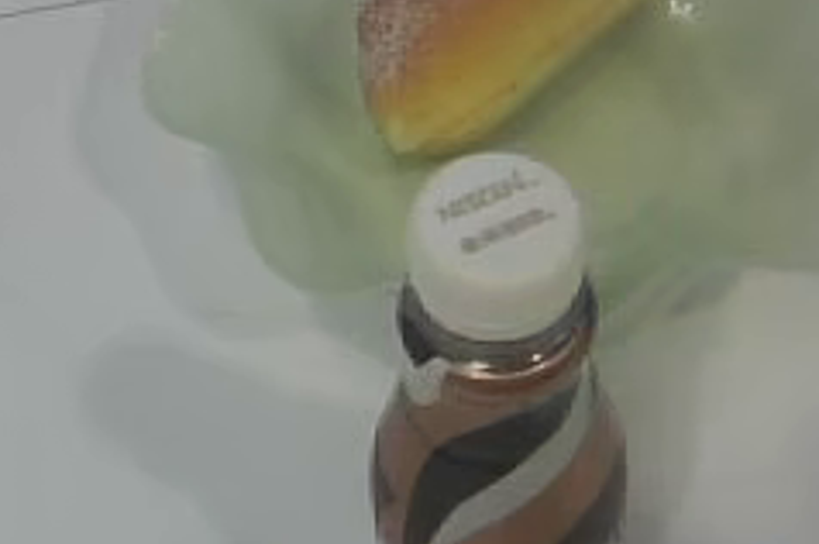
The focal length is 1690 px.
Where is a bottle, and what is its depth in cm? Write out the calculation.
Pixel: (497, 456)
Edge pixels: (380, 426), (617, 426)
Apparent size = 617 - 380 = 237 px
Physical size ~ 4.9 cm
Depth = focal length * physical size / apparent size = 1690 * 4.9 / 237 = 34.9 cm
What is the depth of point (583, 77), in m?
0.53
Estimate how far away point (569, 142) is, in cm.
51.5
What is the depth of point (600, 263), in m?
0.49
